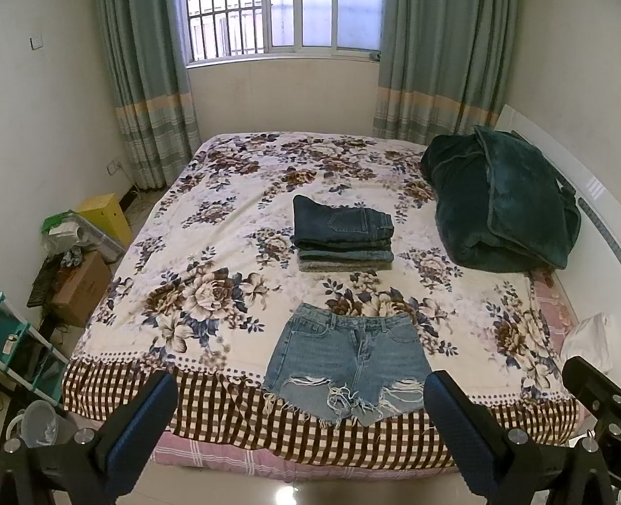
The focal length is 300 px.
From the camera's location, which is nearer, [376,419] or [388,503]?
[376,419]

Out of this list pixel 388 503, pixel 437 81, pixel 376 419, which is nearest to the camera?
pixel 376 419

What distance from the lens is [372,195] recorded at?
1.297 m

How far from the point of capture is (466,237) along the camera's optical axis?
37.11 inches

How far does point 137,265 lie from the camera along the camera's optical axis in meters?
1.006

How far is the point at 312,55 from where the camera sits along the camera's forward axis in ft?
5.365

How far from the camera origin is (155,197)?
7.093ft

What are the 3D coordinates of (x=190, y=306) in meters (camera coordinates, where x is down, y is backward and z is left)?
(0.160, -0.850, 0.367)

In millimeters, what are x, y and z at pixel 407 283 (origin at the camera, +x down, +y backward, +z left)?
(97, -954, -324)

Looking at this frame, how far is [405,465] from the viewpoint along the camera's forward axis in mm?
564

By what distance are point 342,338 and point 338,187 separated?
2.465ft

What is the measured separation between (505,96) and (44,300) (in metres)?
3.027

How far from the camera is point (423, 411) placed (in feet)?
2.092

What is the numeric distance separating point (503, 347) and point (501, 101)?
1.670 metres

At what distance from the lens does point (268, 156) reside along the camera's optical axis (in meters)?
1.551

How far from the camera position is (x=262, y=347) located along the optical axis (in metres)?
0.761

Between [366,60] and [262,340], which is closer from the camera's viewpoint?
[262,340]

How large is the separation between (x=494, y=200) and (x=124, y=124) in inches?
92.82

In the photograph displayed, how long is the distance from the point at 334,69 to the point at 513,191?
135.5cm

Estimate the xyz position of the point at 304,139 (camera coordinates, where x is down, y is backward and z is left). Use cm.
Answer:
(-67.3, -169.8, 2.9)

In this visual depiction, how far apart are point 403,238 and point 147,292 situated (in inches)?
37.42

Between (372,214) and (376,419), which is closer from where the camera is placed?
(376,419)

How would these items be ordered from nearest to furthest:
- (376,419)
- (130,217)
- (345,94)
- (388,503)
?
(376,419) → (388,503) → (345,94) → (130,217)
